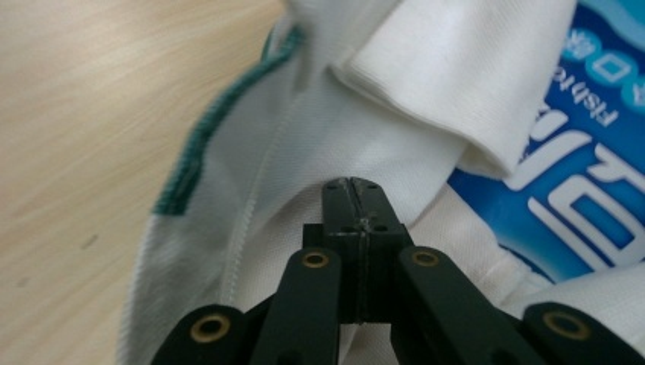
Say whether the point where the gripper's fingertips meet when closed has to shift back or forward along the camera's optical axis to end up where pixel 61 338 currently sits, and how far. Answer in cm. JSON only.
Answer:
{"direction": "forward", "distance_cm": 4.6}

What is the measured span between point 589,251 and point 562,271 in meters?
0.011

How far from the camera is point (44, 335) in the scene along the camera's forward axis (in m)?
0.159

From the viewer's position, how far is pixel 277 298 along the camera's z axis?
6.1 cm

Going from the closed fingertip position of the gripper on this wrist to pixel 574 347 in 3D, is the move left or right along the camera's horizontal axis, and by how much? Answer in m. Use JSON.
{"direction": "right", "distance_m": 0.030}

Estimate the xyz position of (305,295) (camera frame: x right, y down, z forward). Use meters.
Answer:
(-0.003, 0.021, 0.061)

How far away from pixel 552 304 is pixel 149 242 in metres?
0.084

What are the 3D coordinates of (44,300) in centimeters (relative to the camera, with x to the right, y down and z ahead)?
(-14.0, 5.9, 16.5)

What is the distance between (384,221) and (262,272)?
67 millimetres

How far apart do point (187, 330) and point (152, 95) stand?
205 millimetres

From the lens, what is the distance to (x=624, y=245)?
107 mm

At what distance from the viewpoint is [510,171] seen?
0.115m

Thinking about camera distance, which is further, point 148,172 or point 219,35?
point 219,35

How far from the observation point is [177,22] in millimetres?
247

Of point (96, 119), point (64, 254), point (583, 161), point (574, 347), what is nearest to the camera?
point (574, 347)

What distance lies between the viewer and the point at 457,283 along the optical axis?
0.208 ft

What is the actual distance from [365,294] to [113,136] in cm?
19.8

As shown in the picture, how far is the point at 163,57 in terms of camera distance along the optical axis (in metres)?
0.233

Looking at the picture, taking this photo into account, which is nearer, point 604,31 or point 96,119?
point 604,31

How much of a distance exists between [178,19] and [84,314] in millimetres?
208

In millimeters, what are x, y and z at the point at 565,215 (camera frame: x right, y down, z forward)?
(82, 11, 110)

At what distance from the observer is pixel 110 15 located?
0.246m

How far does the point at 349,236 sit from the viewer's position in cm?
8.0

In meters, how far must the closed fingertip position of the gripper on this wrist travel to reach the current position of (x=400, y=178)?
0.022

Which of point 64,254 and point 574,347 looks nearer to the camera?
point 574,347

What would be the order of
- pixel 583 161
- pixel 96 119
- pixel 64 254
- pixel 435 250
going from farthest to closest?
pixel 96 119, pixel 64 254, pixel 583 161, pixel 435 250

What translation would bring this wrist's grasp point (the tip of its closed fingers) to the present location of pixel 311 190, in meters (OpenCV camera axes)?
(-0.014, -0.004, 0.015)
